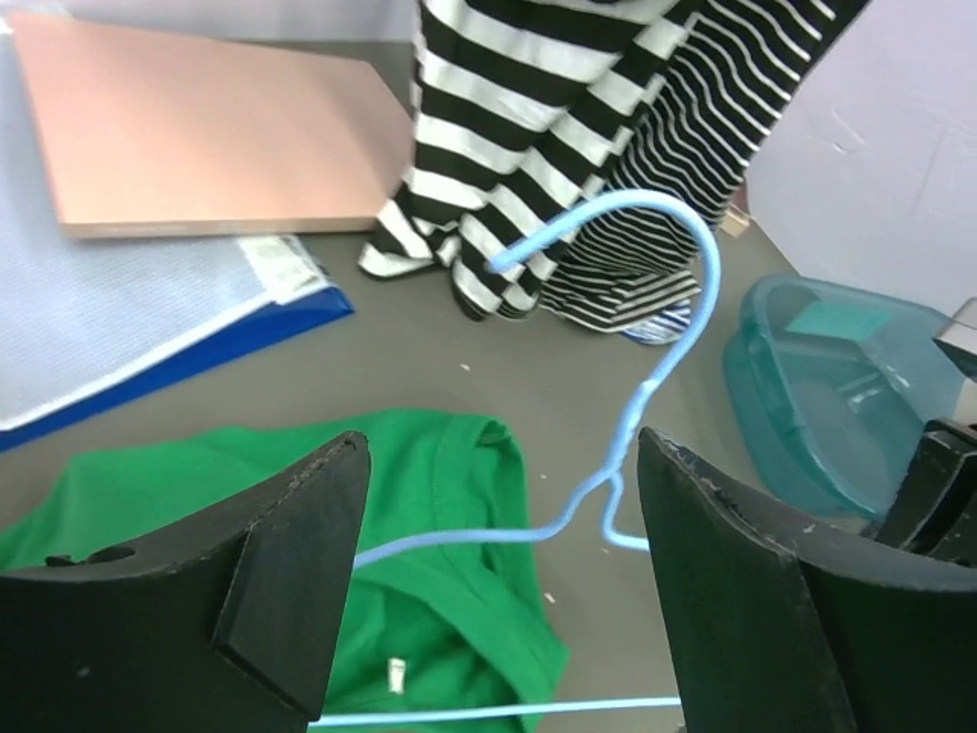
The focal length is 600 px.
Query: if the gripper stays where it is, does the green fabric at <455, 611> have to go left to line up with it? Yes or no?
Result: no
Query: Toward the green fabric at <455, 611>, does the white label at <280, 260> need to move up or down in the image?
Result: down
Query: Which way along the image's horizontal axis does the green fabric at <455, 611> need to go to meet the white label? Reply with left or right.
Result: left
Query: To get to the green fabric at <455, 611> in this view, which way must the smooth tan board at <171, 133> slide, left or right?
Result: right
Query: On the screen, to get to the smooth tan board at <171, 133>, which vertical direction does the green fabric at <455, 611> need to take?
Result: up
